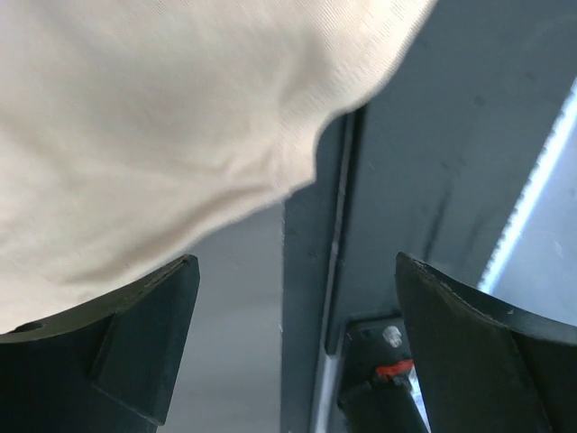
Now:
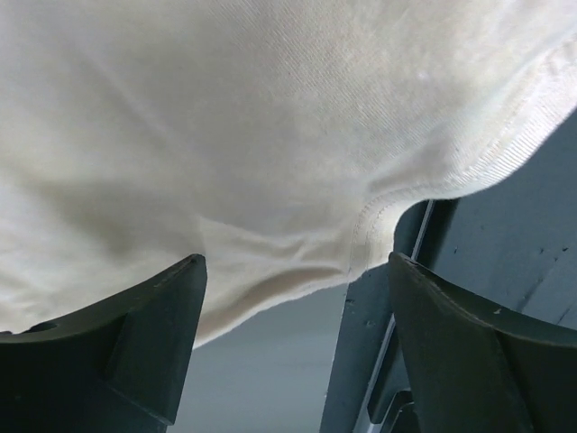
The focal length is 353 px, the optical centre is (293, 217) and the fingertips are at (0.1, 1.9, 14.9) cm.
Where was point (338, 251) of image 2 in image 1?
[265, 168]
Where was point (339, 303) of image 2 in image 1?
[277, 225]
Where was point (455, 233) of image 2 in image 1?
[370, 147]
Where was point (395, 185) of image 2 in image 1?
[296, 93]
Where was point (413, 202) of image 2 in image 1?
[322, 116]
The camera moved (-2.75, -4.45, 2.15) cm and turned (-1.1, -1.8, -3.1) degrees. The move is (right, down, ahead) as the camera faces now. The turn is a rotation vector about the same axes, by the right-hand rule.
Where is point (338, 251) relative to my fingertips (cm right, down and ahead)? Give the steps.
Match in image 1: (265, 168)
Lens distortion: small
With the camera's turn undone = (265, 168) rotated by (1.1, 1.8, 3.1) degrees = (279, 160)
Disparity in y = 160 - 251 = -91 px
Pixels from centre = 160 - 217 = -57 px
Depth = (focal length × move down - pixels from centre × move ahead) / disparity = (353 × (-4.45) - (-57) × 2.15) / (-91) = (-1570.85 - (-122.55)) / (-91) = -1448.3 / (-91) = 15.9 cm
Right of the camera = (x - centre x) × depth / focal length = (338 - 293) × 15.9 / 353 = 2.0 cm
Down from the camera = (y - centre y) × depth / focal length = (251 - 217) × 15.9 / 353 = 1.5 cm
From the fingertips = (right, down, depth) - fingertips = (2.0, 1.5, 15.9) - (0.1, 1.9, 14.9) = (1.9, -0.4, 1.0) cm
Between the fingers? maybe
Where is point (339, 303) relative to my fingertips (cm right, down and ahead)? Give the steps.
Match in image 1: (277, 225)
Lens distortion: small
With the camera's turn undone = (277, 225) rotated by (1.1, 1.8, 3.1) degrees = (288, 218)
Disparity in y = 218 - 303 = -85 px
Pixels from centre = 218 - 217 = 1 px
Depth = (focal length × move down - pixels from centre × move ahead) / disparity = (353 × (-4.45) - 1 × 2.15) / (-85) = (-1570.85 - 2.15) / (-85) = -1573 / (-85) = 18.5 cm
Right of the camera = (x - centre x) × depth / focal length = (339 - 293) × 18.5 / 353 = 2.4 cm
Down from the camera = (y - centre y) × depth / focal length = (303 - 217) × 18.5 / 353 = 4.5 cm
From the fingertips = (right, down, depth) - fingertips = (2.4, 4.5, 18.5) - (0.1, 1.9, 14.9) = (2.3, 2.6, 3.6) cm
Between the fingers? no
